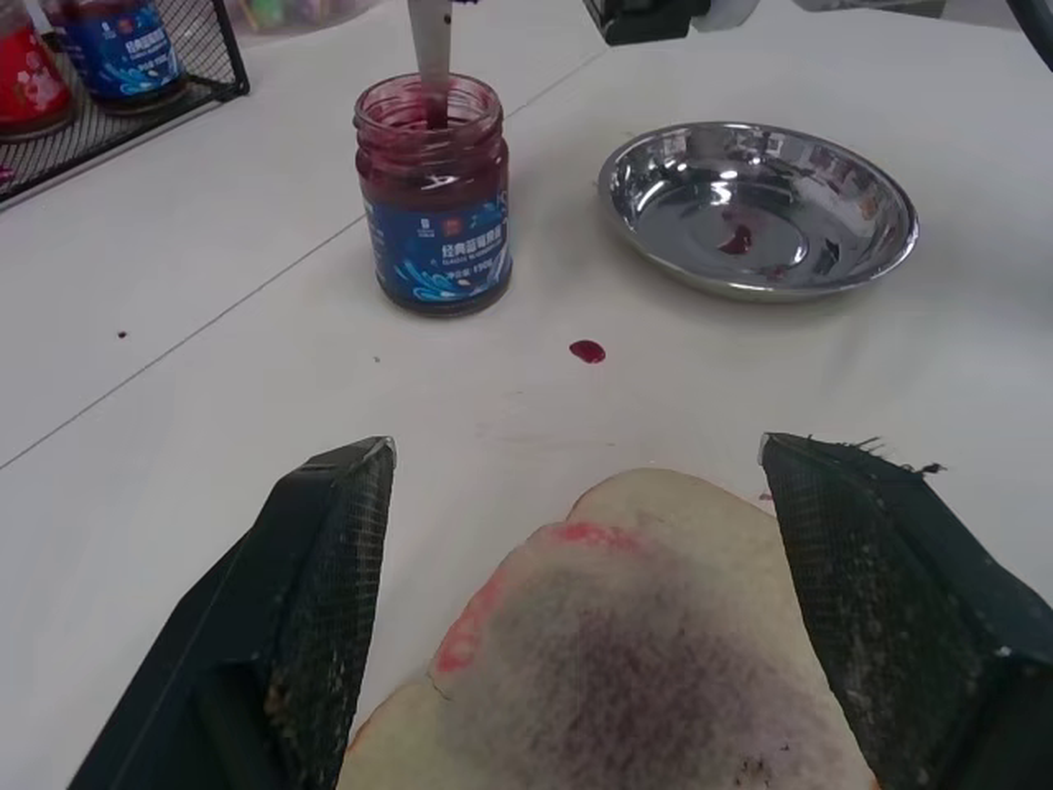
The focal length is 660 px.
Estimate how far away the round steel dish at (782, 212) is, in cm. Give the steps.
True span ≈ 13.9 cm
Edges: (603, 212), (915, 212)
Span in pixels = 915 - 603 = 312 px
Distance = focal length · true span / span in pixels = 660 · 13.9 / 312 = 29.4 cm
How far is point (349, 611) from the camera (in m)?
0.08
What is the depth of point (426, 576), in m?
0.20
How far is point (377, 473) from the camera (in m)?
0.10
